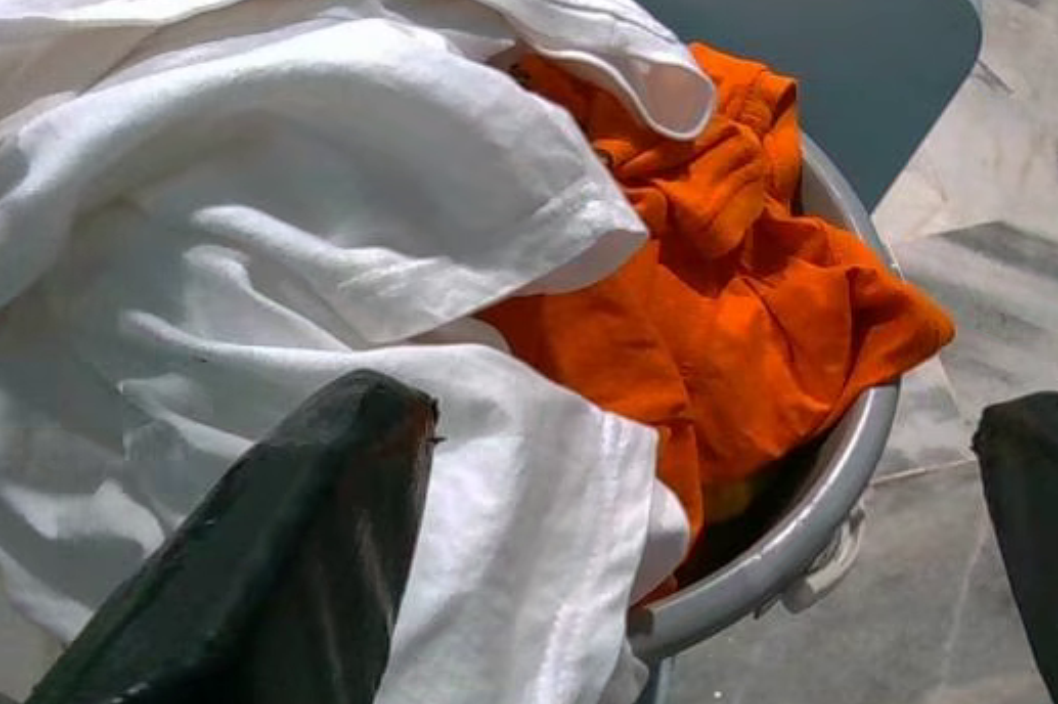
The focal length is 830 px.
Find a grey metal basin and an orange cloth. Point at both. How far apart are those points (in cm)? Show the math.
Grey metal basin: at (809, 529), depth ~ 27.6 cm
Orange cloth: at (737, 281), depth ~ 33.8 cm
Offset in the image plane ~ 9.2 cm
Depth offset = 33.8 - 27.6 = 6.2 cm
Distance = sqrt(offset in the image plane**2 + depth offset**2) = sqrt(9.2**2 + 6.2**2) = 11.1 cm
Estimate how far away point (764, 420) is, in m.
0.314
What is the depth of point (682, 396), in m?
0.294
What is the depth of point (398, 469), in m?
0.091
